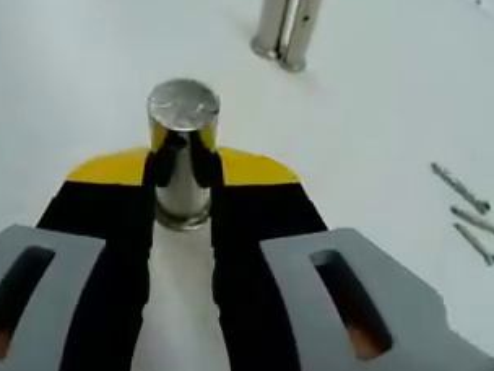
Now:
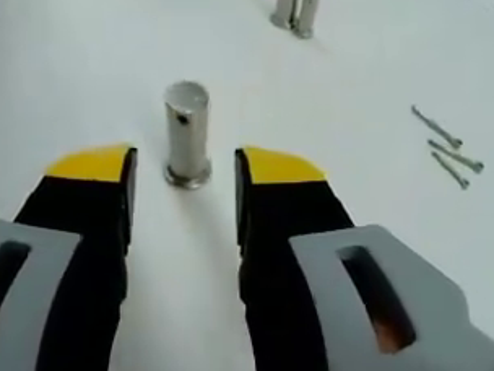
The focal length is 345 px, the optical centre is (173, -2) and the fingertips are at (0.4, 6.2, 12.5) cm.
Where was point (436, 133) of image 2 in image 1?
[461, 196]
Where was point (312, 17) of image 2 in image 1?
[306, 44]
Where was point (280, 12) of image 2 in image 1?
[263, 37]
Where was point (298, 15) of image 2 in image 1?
[286, 42]
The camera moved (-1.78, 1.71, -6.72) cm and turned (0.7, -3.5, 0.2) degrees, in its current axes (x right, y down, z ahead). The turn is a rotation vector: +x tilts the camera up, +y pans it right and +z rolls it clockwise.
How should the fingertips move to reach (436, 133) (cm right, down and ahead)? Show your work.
In image 1: (461, 196)
Lens distortion: too large to triangulate
Depth by eye ≈ 17.6 cm
Right of the camera ≈ 18.6 cm
Down from the camera ≈ 9.5 cm
Offset = (right, down, depth) - fingertips = (18.6, 9.5, 17.6) - (0.4, 6.2, 12.5) = (18.2, 3.3, 5.1) cm
If I closed now, would that point be between the fingertips? no
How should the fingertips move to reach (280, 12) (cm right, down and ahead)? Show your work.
In image 1: (263, 37)
Lens distortion: small
Corrected for the turn = (263, 37) rotated by (-0.7, 3.5, -0.2) degrees = (286, 42)
Parallax in y = 42 - 12 = 30 px
Pixels from centre = 42 - (-2) = 44 px
Depth = (focal length × move down - pixels from centre × move ahead) / parallax = (345 × 1.71 - 44 × (-6.72)) / 30 = (589.95 - (-295.68)) / 30 = 885.63 / 30 = 29.5 cm
Right of the camera ≈ 9.5 cm
Down from the camera ≈ 1.3 cm
Offset = (right, down, depth) - fingertips = (9.5, 1.3, 29.5) - (0.4, 6.2, 12.5) = (9.1, -4.9, 17.0) cm
If I closed now, would that point be between the fingertips? no
